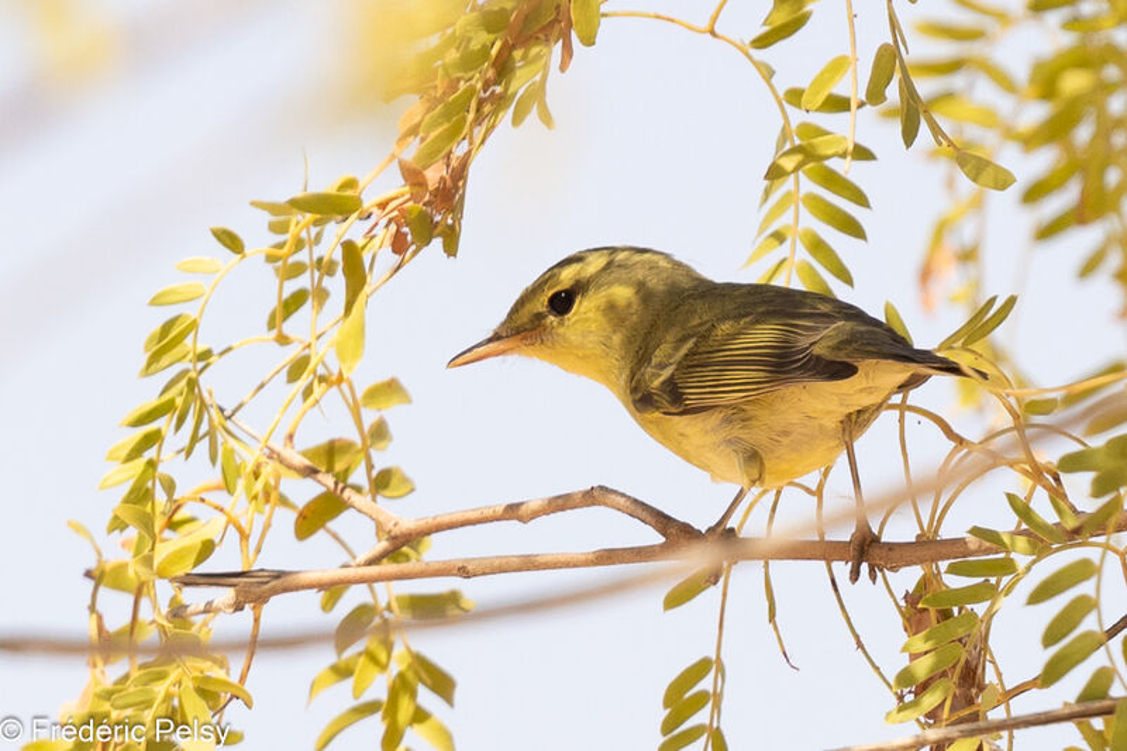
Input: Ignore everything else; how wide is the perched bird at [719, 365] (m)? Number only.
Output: 0.040
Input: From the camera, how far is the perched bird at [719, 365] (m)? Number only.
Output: 0.298
